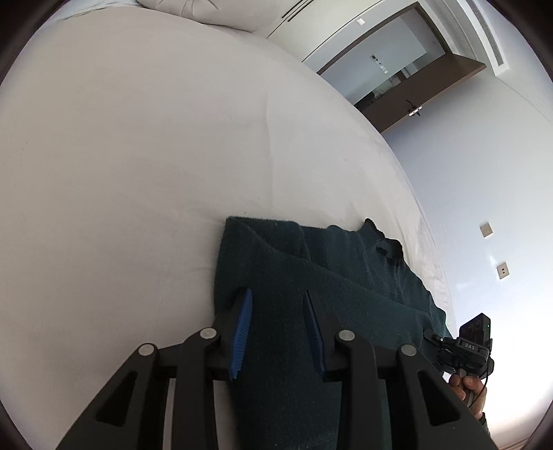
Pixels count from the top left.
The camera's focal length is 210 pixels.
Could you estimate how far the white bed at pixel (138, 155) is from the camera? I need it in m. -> From where the picture was taken, the white bed at pixel (138, 155) is about 0.121 meters away.
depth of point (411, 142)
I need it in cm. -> The depth of point (411, 142) is 152.3 centimeters.
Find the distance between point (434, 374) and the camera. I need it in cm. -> Point (434, 374) is at a depth of 4.6 centimeters.
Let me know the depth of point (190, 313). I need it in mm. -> Point (190, 313) lies at roughly 103 millimeters from the camera.
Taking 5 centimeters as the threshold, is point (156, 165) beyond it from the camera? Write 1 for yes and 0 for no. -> 1
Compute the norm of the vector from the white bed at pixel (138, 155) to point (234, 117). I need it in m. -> The vector from the white bed at pixel (138, 155) to point (234, 117) has a length of 0.125 meters.
